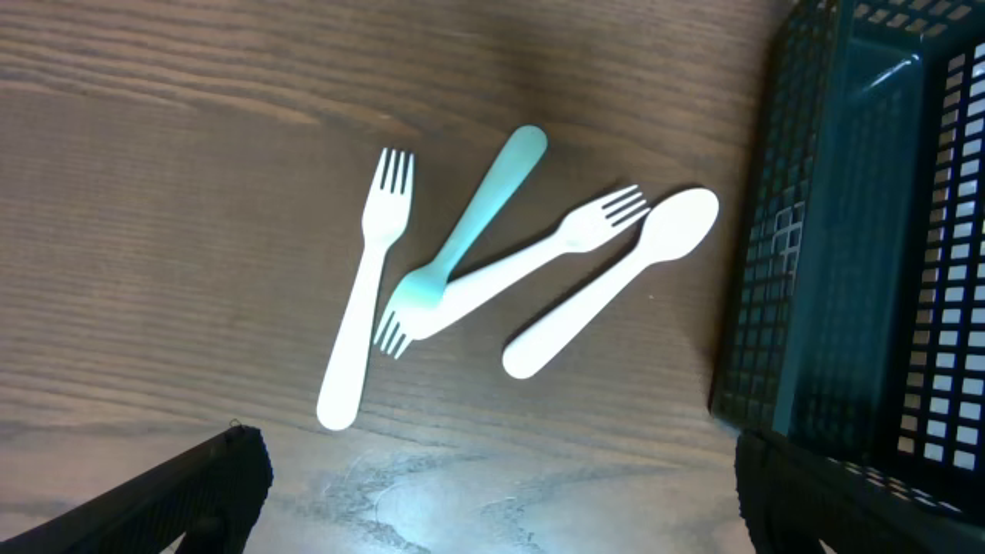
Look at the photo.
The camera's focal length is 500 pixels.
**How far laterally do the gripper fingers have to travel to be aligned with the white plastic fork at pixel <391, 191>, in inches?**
2.4 inches left

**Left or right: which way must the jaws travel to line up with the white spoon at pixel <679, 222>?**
right

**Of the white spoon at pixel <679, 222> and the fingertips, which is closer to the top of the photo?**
the white spoon at pixel <679, 222>

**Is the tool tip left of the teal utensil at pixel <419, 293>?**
no

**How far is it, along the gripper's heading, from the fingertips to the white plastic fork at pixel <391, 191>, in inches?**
8.5 inches

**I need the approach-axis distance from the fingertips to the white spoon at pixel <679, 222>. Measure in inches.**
8.4 inches

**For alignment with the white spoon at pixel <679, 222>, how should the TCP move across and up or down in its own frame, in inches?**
4.4 inches right / 1.2 inches down

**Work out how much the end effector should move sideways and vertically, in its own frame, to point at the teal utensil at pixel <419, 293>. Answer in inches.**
1.7 inches left / 2.4 inches down

